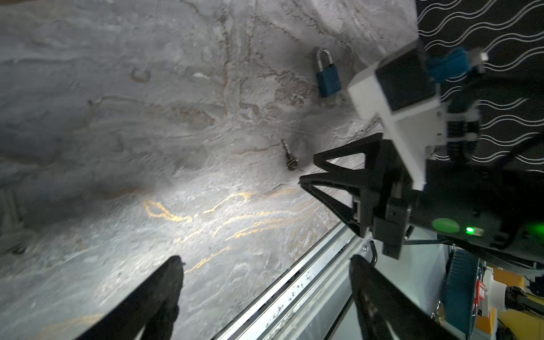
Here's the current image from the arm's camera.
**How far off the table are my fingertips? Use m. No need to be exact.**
0.12

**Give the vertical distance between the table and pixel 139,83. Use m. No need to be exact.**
0.00

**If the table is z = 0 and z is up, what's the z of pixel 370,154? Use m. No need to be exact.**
0.09

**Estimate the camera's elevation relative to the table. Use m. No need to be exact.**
0.19

